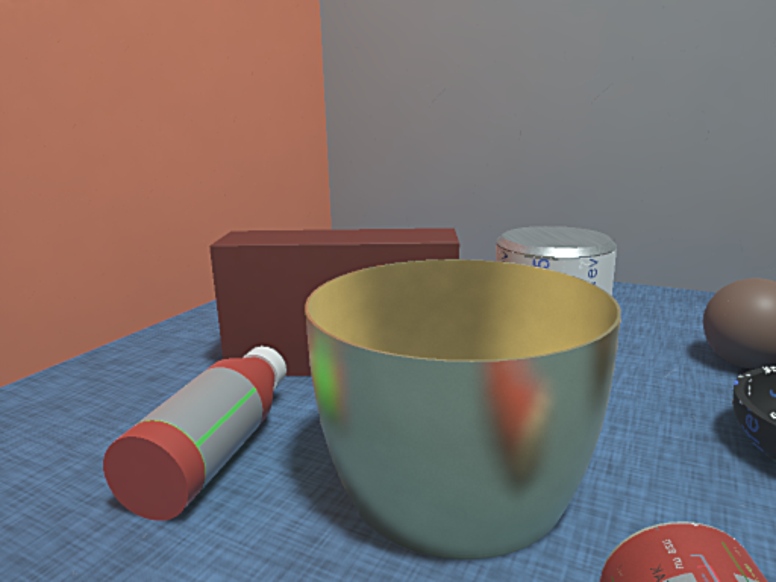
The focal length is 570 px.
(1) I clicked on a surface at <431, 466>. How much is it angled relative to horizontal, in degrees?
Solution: 83°
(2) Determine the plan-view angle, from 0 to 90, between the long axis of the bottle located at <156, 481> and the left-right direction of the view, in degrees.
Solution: 75°
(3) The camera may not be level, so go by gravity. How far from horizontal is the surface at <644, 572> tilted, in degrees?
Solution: 43°
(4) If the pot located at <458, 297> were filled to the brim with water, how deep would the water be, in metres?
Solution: 0.096 m
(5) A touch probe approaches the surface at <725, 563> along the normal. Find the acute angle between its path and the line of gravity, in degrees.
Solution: 11°
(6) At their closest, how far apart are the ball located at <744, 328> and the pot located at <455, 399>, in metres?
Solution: 0.166 m
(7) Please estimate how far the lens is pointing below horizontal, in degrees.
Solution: 18°
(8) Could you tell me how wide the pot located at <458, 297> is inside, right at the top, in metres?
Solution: 0.143 m
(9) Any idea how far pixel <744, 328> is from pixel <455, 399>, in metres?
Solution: 0.290 m
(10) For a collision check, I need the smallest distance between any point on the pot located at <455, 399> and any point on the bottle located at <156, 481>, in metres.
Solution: 0.050 m
